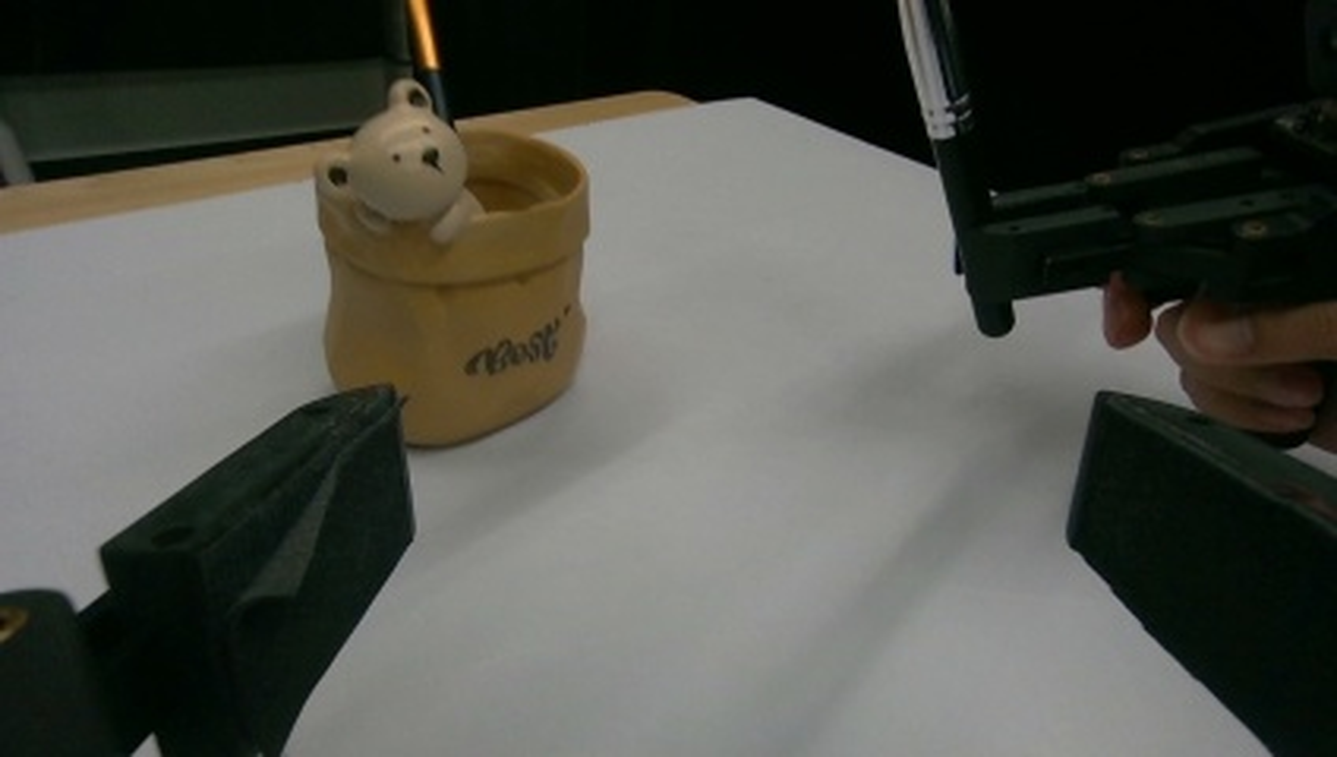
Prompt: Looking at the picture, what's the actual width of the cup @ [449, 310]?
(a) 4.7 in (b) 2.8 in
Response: b

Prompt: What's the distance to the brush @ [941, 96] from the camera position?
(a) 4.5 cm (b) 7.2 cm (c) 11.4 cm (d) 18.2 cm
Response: d

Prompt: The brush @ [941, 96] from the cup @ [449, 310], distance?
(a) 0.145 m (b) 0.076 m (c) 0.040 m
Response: a

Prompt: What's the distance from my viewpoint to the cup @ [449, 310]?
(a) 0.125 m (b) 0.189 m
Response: b

